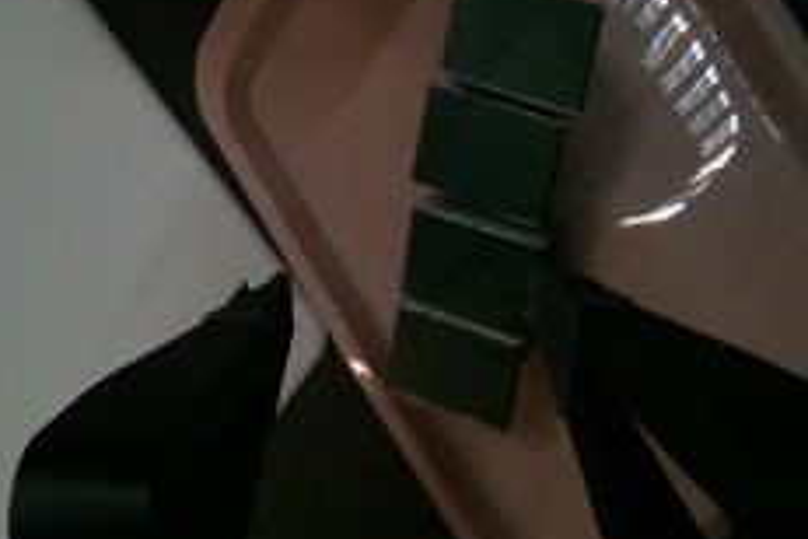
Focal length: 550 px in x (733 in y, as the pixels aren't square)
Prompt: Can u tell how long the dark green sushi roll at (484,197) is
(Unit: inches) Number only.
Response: 1.5

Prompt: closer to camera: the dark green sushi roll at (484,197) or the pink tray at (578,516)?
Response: dark green sushi roll

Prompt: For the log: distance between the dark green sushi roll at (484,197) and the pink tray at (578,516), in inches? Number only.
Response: 4.0

